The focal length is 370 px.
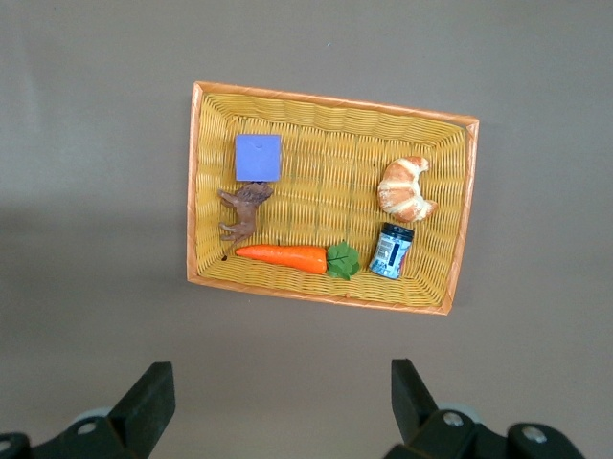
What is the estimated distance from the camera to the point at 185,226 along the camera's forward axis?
58.9 centimetres

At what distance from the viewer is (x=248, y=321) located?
61.1 centimetres

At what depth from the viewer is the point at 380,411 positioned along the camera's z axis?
634 millimetres

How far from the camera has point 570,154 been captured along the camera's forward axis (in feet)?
1.87

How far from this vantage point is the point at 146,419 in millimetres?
123

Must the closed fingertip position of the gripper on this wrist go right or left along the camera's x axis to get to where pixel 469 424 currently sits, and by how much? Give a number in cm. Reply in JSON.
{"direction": "right", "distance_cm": 5.6}

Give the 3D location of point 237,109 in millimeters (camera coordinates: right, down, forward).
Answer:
(-104, -176, 535)

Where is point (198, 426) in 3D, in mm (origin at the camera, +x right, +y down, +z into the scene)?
(-192, 341, 640)

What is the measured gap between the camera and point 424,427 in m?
0.10

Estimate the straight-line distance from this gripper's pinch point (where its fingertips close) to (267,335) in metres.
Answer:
0.47

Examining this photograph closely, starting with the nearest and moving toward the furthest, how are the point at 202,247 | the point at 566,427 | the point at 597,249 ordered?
the point at 202,247, the point at 597,249, the point at 566,427

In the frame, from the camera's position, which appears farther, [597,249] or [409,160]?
[597,249]

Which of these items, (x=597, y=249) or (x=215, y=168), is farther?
(x=597, y=249)

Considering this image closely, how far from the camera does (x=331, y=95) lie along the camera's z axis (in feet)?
1.84

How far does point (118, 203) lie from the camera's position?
0.58 m

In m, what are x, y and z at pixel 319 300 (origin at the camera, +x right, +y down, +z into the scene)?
(0.015, 0.103, 0.546)

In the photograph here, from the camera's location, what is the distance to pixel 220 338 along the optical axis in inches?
24.23

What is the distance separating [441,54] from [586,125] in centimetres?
25.1

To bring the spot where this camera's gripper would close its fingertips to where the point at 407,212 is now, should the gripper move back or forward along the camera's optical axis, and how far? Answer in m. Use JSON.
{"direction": "forward", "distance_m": 0.379}

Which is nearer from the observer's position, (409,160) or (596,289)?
(409,160)

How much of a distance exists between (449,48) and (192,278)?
0.51 m

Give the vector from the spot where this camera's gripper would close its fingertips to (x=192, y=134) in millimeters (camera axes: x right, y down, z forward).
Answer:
(-147, -191, 336)

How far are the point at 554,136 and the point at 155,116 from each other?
0.61 meters

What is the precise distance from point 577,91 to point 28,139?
2.773 ft

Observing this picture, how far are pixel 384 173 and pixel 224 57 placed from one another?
296 millimetres

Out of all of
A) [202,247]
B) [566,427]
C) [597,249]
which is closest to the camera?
[202,247]

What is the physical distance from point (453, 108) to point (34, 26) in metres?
0.64
